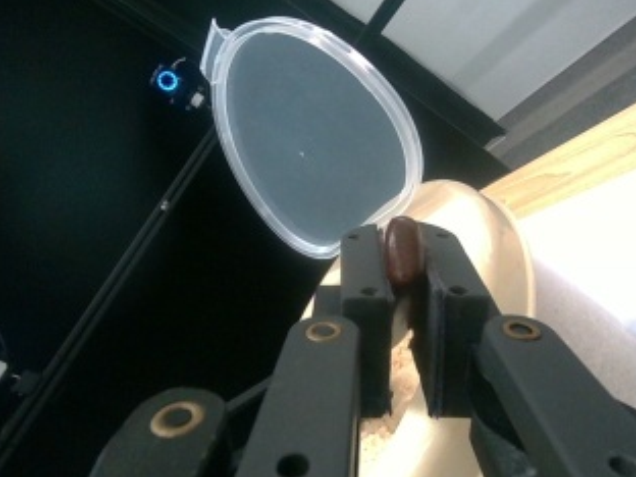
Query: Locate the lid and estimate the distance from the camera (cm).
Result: <319, 135>, 23.5 centimeters
